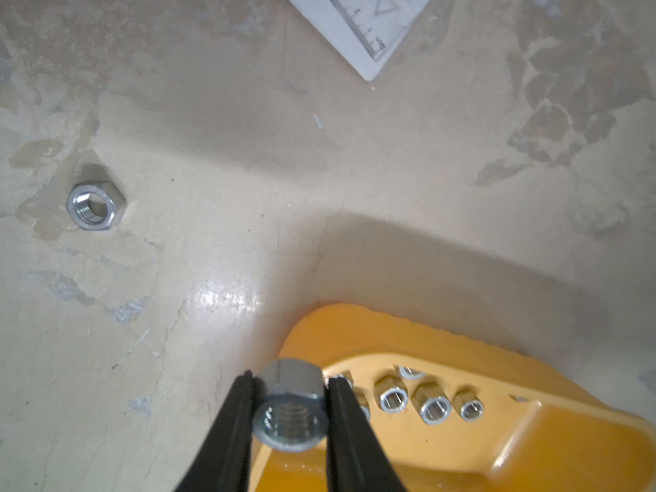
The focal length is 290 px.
Could you tell me the width of the hex nut at (390, 389)? 22 mm
